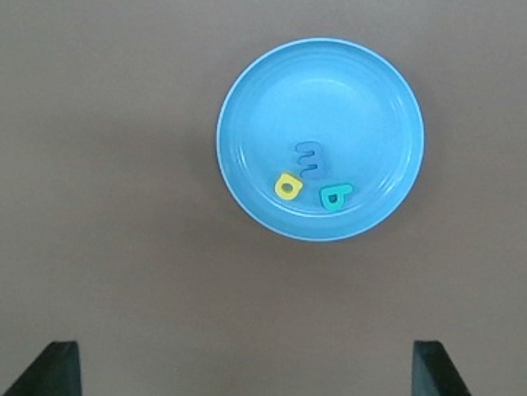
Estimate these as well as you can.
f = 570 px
[request] Say how the jaws should travel, in their own frame, to arrive at the blue plate located at (309,83). Measure in cm.
[reply] Right 3.4 centimetres, up 8.3 centimetres, forward 39.0 centimetres.
